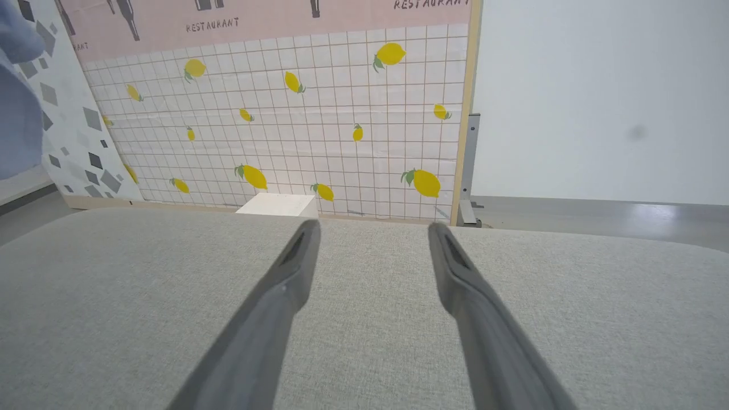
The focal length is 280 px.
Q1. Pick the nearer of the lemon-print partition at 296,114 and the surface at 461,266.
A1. the surface at 461,266

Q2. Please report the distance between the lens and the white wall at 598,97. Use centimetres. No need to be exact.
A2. approximately 81 cm

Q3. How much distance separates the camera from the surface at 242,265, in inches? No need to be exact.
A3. approximately 12 in

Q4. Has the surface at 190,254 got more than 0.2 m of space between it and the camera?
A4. yes

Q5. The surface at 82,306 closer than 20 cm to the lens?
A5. no

